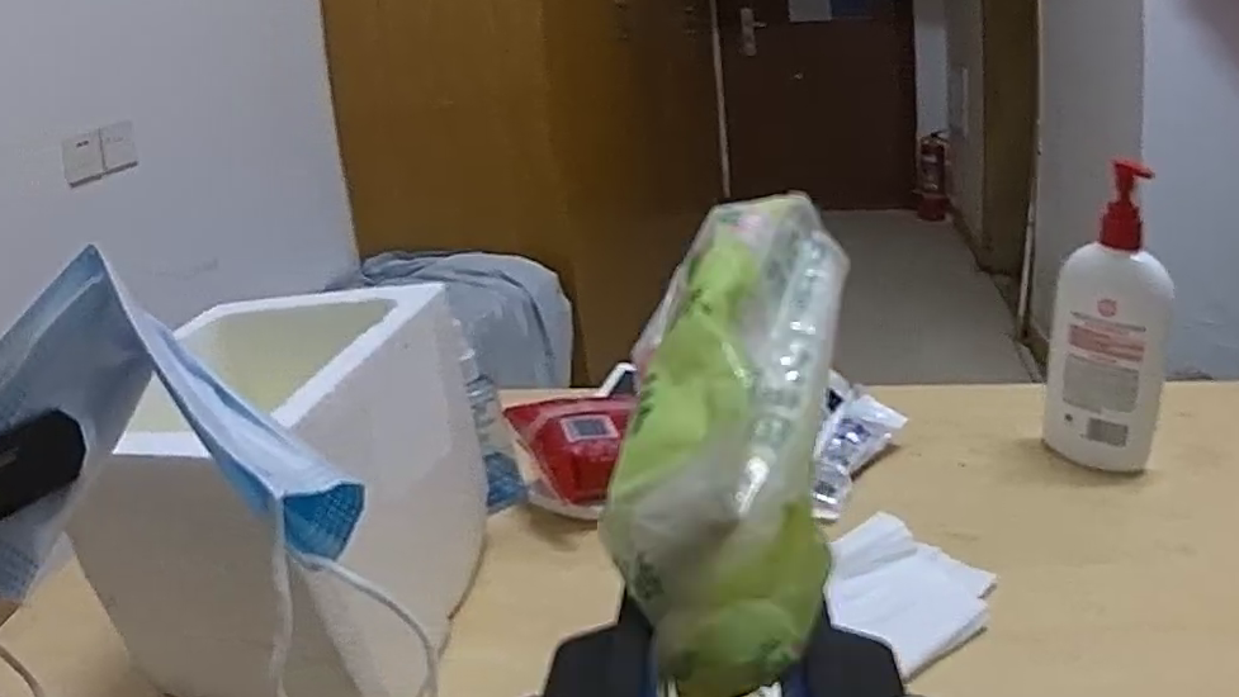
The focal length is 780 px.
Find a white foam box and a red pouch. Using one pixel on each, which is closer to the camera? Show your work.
White foam box: at (363, 374), depth ≈ 31.1 cm
Red pouch: at (575, 437), depth ≈ 45.1 cm
Comparison: 31.1 < 45.1
Closer to the camera: white foam box
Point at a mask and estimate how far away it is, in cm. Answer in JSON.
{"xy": [81, 351], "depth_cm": 14.7}
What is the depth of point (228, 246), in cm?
136.6
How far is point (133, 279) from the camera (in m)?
1.106
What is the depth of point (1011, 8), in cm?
260.4
